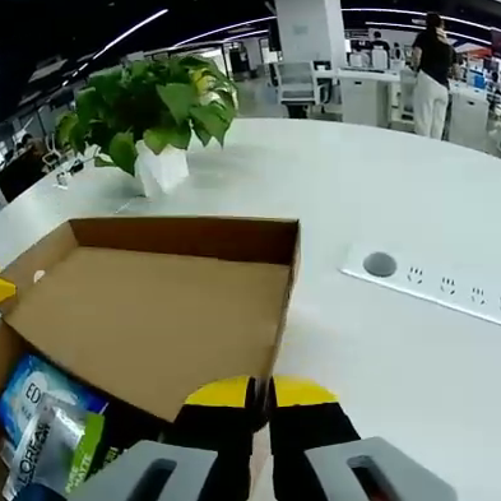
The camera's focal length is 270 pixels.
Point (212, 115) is 14 cm above the table.
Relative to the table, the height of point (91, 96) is 24 cm.
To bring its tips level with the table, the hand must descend 9 cm.
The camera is 22 cm above the table.
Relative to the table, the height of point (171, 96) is 19 cm.
